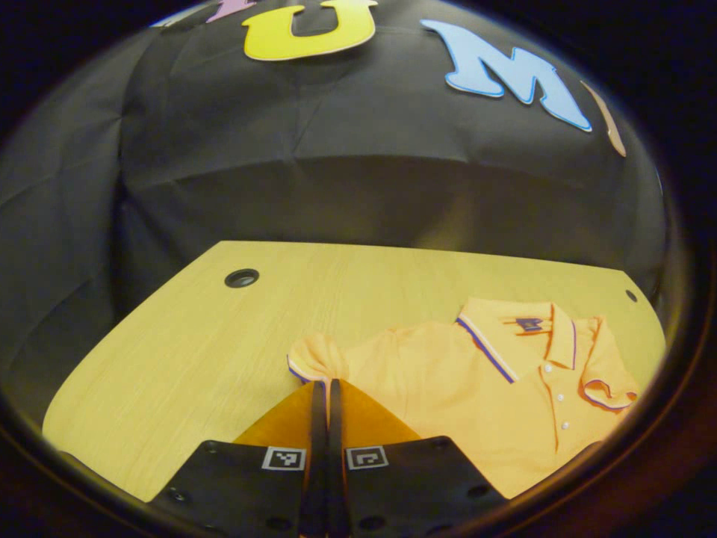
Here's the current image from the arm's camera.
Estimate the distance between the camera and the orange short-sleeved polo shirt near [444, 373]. about 18.9 centimetres
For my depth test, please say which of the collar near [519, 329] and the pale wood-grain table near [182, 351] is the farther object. the collar
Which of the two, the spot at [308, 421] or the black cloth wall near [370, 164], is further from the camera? the black cloth wall near [370, 164]
